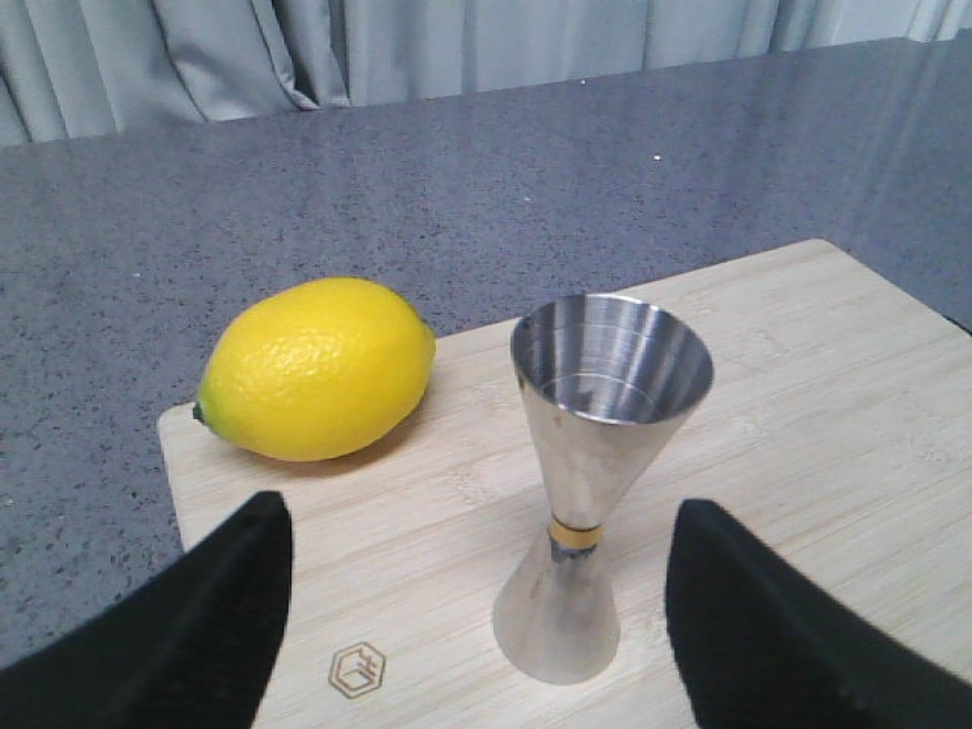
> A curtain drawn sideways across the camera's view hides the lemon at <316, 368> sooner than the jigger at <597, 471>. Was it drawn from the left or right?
left
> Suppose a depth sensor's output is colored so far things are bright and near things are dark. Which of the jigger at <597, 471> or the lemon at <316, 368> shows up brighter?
the lemon
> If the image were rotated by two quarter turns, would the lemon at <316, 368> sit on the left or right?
right
